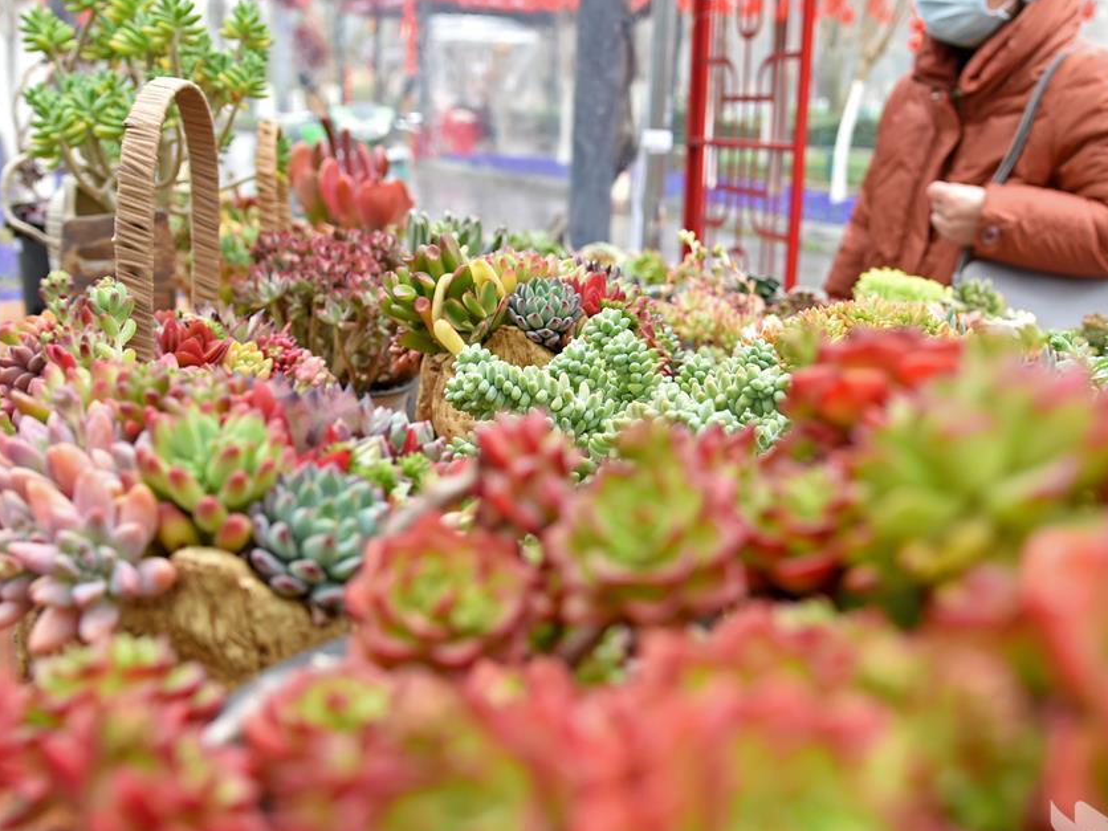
> Which of the potted succulent at pixel (105,97) and the blue surgical mask at pixel (958,4) is at the greater distance from the camera?
The blue surgical mask
> Please compute the straight-line distance between the jacket sleeve at pixel (1087,183) and the blue surgical mask at pixel (958,4). Use metres.
0.35 m
